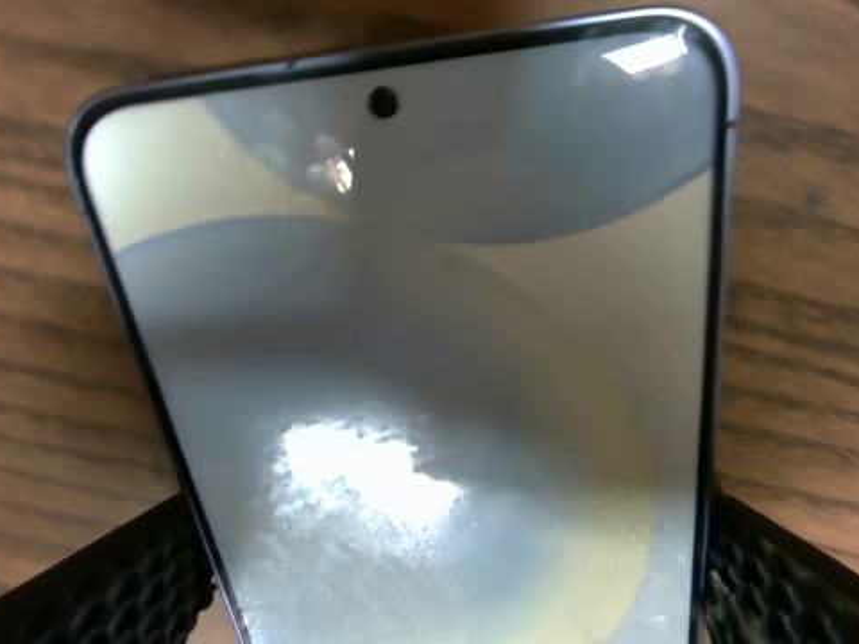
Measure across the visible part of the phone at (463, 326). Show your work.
Physical size: about 7.7 cm
Edge pixels: (127, 326), (720, 326)
Apparent size = 720 - 127 = 593 px
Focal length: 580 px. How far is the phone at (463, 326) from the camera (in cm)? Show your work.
Distance = focal length * physical size / apparent size = 580 * 7.7 / 593 = 7.5 cm
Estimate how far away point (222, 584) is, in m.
0.092
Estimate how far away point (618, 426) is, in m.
0.078
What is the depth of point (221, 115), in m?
0.066
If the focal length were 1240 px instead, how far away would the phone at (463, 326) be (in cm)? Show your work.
Distance = focal length * physical size / apparent size = 1240 * 7.7 / 593 = 16.1 cm
